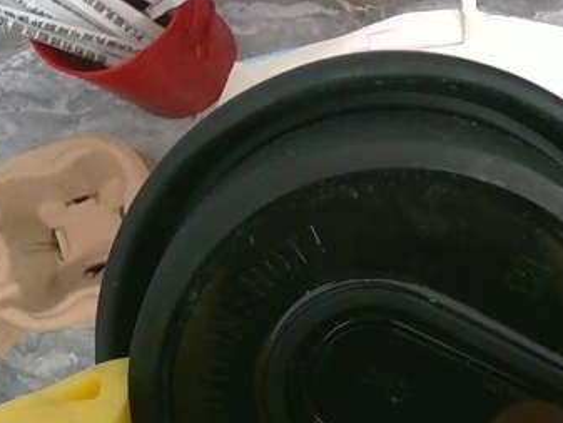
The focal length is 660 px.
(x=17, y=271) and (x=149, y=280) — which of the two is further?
(x=17, y=271)

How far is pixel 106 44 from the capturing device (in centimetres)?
42.9

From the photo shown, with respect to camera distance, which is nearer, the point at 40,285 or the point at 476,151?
the point at 476,151

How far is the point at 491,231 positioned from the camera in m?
0.080

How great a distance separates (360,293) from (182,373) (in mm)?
25

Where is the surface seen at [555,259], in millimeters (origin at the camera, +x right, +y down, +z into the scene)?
(34, 6, 79)

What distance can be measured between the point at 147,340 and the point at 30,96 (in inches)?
19.54

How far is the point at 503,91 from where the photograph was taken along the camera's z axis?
85 millimetres

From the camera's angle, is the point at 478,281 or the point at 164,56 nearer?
the point at 478,281

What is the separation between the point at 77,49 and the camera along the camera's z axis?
1.377 ft

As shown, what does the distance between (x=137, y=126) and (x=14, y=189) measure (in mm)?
118

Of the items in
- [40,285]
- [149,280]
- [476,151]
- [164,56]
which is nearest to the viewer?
[476,151]

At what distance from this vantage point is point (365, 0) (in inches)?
18.79

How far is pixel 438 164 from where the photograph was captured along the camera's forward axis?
0.076 metres

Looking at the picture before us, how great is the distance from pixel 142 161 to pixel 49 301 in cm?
9.9

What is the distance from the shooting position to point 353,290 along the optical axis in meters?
0.083

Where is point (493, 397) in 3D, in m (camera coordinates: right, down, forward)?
(0.028, 0.025, 0.086)

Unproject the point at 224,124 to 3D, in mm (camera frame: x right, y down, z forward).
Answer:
(-7, -12, 90)

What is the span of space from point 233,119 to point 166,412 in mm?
39

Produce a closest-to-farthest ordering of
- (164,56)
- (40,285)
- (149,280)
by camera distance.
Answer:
(149,280) < (164,56) < (40,285)

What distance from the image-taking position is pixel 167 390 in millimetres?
88

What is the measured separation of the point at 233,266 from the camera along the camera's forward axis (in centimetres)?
8.5
